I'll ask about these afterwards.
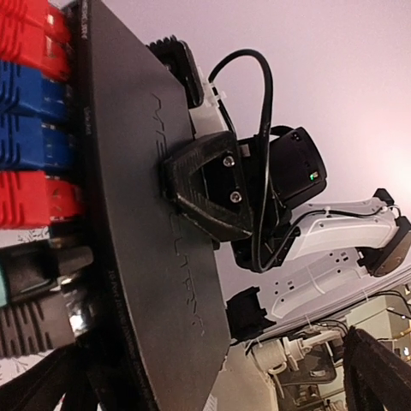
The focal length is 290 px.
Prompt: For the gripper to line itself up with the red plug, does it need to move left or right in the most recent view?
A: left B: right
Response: A

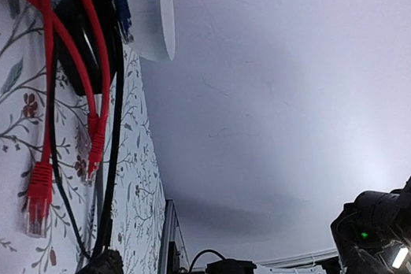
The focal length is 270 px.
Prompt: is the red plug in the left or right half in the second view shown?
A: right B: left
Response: B

